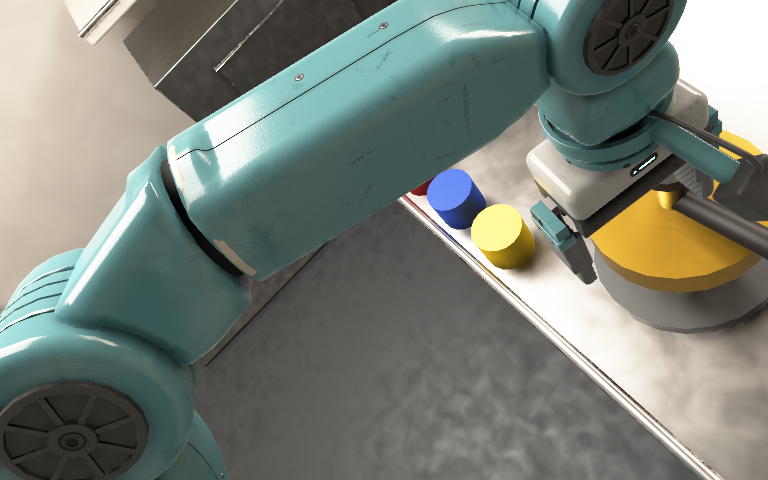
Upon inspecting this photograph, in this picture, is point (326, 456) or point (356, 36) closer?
point (356, 36)

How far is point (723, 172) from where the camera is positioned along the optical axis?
0.264 metres

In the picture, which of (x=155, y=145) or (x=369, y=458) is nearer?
(x=369, y=458)

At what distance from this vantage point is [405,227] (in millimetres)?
1978

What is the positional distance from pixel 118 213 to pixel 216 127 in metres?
0.053

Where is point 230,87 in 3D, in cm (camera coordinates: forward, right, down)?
(218.5, -60.9, -60.5)

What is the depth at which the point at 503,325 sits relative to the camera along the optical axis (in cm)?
162.7

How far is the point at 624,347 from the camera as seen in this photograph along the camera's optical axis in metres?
0.618

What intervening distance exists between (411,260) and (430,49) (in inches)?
66.73

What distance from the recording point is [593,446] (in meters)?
1.367

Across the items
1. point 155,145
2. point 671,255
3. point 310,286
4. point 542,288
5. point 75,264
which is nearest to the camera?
point 75,264

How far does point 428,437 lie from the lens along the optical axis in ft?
5.203

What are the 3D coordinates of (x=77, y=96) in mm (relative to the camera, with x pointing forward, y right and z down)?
(2457, -1368, -641)

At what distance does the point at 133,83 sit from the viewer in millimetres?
2552

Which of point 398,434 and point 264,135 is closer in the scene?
point 264,135

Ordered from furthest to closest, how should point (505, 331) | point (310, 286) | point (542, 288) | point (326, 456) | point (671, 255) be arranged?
1. point (310, 286)
2. point (326, 456)
3. point (505, 331)
4. point (542, 288)
5. point (671, 255)

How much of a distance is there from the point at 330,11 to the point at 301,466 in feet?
5.594

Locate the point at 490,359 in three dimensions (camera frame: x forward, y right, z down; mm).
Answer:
(1599, 309, 347)

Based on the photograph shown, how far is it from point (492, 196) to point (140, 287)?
0.638m

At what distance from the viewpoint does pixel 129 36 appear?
2367mm

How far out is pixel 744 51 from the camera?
2.320 feet

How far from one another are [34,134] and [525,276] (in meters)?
2.509

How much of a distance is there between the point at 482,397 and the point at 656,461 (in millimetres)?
456
